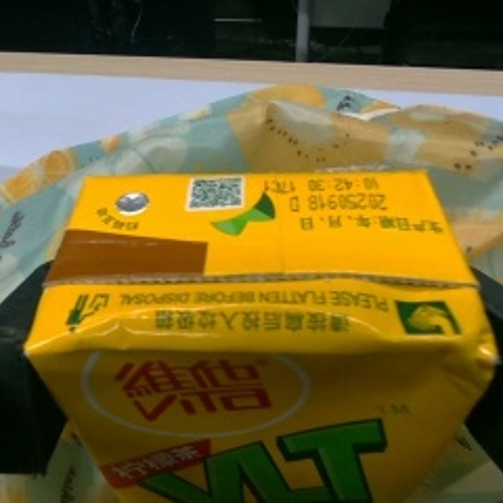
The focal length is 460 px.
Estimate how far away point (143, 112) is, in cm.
33.7
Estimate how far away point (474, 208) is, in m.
0.12
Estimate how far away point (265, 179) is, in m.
0.07
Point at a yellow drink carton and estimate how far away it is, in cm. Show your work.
Location: (260, 348)
Edge pixels: (30, 341), (491, 333)
Apparent span = √((491 − 30)² + (341 − 333)²) = 461 px
Physical span ≈ 5.5 cm
Distance from the camera = focal length × physical span / apparent span = 460 × 5.5 / 461 = 5.5 cm
